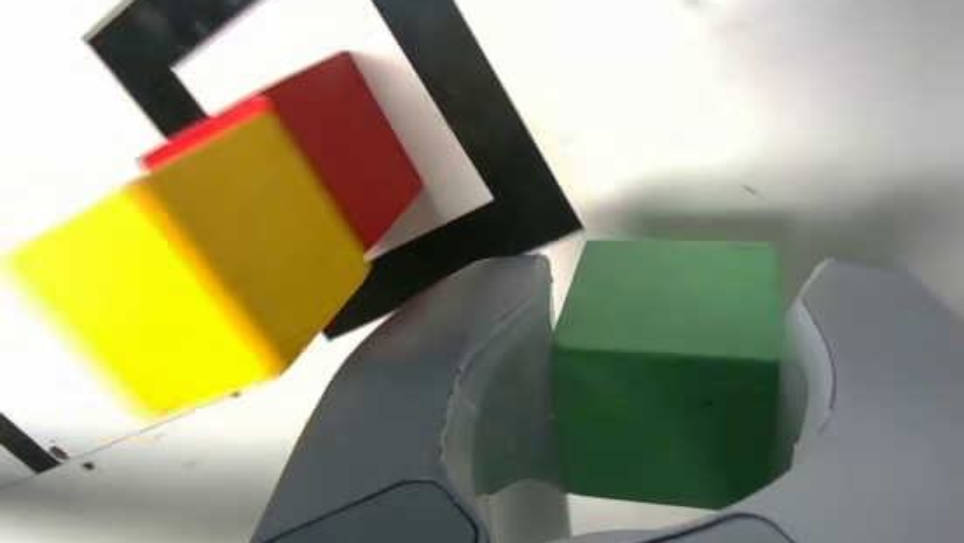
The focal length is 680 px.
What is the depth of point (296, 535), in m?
0.071
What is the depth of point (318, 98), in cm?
15.4
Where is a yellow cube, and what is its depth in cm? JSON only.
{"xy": [199, 276], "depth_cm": 11.3}
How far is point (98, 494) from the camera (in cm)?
30.6
